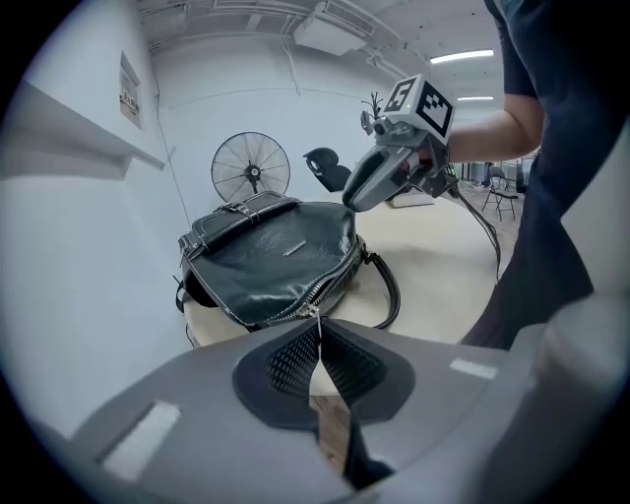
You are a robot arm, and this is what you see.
From the lens, point (182,304) is about 10.4 in away.
Measured in 3D, the distance from point (256,174) to point (202,316) is 57.8 in.
Going straight from point (283,376) to point (402,160) covers 8.7 in.
